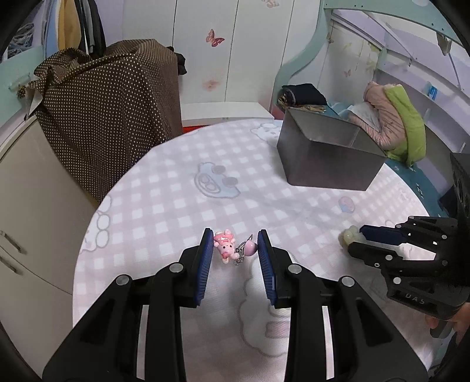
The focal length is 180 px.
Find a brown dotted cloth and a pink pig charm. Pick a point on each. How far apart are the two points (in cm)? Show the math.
Brown dotted cloth: pixel (105, 110), depth ≈ 41.4 cm
Pink pig charm: pixel (224, 240), depth ≈ 12.8 cm
Offset across the image ≈ 48.8 cm
Depth offset = 41.4 − 12.8 = 28.6 cm
Straight-line distance = √(offset across the image² + depth offset²) = √(48.8² + 28.6²) = 56.6 cm
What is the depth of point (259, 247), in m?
0.12
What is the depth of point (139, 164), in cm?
22.2
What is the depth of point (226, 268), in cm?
14.3
